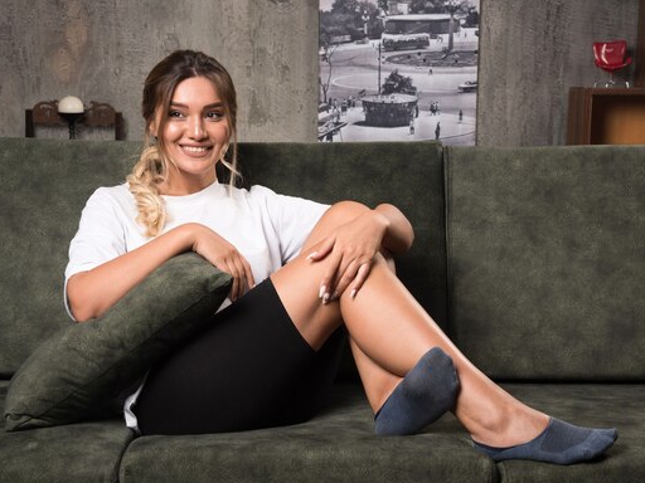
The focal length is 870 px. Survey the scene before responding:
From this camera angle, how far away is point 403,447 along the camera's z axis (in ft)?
4.97

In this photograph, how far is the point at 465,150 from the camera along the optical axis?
82.2 inches

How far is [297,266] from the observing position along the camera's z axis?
1649 mm

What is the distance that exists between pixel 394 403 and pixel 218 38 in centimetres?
322

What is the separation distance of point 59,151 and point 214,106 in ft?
1.28

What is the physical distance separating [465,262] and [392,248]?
27 centimetres

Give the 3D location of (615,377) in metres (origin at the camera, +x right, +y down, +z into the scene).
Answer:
(0.67, 0.31, 2.01)

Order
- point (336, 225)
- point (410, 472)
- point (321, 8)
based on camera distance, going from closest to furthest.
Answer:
point (410, 472) < point (336, 225) < point (321, 8)

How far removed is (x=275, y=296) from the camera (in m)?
1.64

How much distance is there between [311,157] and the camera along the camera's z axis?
2.07m

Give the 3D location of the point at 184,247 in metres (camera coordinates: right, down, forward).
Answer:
(-0.26, 0.01, 1.67)

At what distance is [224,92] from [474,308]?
0.75 m

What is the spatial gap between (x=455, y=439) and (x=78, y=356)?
0.69 meters

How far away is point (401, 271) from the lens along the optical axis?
6.67 ft

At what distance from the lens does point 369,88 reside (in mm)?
4469

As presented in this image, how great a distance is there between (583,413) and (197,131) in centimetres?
100

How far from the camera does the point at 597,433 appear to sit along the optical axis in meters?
1.50

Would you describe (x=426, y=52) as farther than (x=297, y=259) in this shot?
Yes

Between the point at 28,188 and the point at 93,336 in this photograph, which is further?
the point at 28,188

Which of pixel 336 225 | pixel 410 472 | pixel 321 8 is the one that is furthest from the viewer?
pixel 321 8

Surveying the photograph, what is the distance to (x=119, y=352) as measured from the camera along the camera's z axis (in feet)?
5.06

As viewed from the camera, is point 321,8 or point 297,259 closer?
point 297,259

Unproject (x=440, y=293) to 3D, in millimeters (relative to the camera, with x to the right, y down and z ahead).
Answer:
(274, 121, 2034)
